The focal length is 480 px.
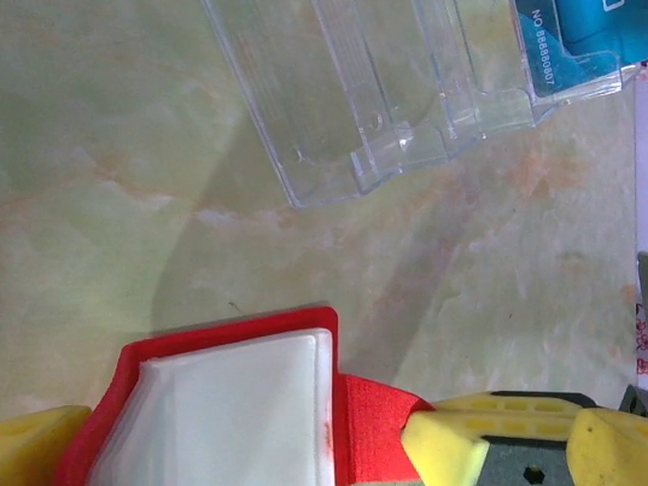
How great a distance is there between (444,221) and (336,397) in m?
0.121

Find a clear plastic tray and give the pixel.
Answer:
[351,74]

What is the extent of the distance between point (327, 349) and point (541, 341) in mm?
236

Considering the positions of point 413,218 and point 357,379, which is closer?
point 357,379

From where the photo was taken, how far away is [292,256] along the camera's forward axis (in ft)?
0.606

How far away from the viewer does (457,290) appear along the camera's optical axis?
271 mm

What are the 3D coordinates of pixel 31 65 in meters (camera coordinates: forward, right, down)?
(0.124, -0.076, -0.046)

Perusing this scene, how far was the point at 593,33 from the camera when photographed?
170 millimetres

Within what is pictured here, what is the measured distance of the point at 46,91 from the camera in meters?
0.126

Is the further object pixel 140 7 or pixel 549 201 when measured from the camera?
pixel 549 201

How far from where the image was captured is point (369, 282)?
0.216 meters

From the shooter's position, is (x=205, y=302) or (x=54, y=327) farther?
(x=205, y=302)

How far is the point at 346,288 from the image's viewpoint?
206 mm

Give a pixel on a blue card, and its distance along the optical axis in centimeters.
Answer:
(599, 13), 16.8 centimeters

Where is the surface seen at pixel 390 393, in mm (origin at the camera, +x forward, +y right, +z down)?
(192, 27, 62)

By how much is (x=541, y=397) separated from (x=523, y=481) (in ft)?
0.166

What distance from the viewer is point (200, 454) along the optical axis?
0.491ft

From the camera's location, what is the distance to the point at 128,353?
13.8 centimetres

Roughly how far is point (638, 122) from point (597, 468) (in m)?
0.668
